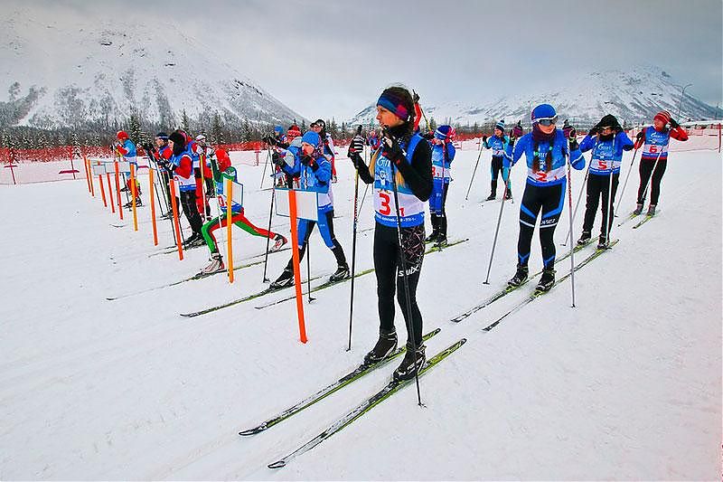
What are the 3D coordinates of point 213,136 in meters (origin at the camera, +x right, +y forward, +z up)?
(-23.58, 58.78, 16.73)

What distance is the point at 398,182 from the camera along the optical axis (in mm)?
3027

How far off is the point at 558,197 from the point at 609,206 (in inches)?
99.1

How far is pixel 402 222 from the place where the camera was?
119 inches

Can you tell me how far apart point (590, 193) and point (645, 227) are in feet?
6.43

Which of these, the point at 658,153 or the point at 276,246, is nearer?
the point at 276,246

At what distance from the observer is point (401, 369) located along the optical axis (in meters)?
3.18

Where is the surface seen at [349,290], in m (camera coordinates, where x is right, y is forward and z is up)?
(-0.17, 5.14, -0.69)

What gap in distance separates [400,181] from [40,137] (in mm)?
87117

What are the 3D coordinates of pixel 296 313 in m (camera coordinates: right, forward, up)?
(-0.80, 4.57, -0.90)

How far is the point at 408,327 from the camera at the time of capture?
3.12 m

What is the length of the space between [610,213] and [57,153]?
51246mm

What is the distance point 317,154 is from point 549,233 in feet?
10.9

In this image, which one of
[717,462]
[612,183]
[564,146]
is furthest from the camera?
[612,183]

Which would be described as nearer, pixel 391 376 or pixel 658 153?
pixel 391 376

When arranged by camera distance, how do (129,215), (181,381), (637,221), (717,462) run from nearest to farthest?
(717,462) < (181,381) < (637,221) < (129,215)

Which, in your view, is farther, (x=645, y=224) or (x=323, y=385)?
(x=645, y=224)

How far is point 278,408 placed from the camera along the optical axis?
9.53ft

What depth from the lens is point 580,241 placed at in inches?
267

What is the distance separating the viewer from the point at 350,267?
615 centimetres

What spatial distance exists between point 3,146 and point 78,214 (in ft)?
195

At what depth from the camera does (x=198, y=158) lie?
7.24 metres

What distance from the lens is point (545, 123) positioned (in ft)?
14.8
